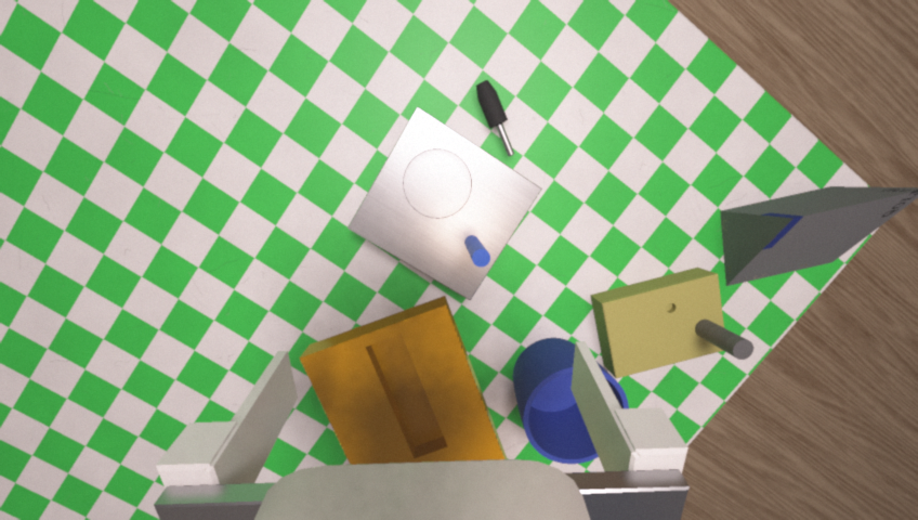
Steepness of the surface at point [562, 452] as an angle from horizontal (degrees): 88
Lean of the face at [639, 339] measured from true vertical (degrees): 90
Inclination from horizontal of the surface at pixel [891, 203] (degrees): 46
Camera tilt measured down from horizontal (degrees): 78
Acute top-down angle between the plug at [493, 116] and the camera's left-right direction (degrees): 66
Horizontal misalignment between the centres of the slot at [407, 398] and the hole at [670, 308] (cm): 15.9
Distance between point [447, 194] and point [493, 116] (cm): 4.7
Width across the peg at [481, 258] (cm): 0.8
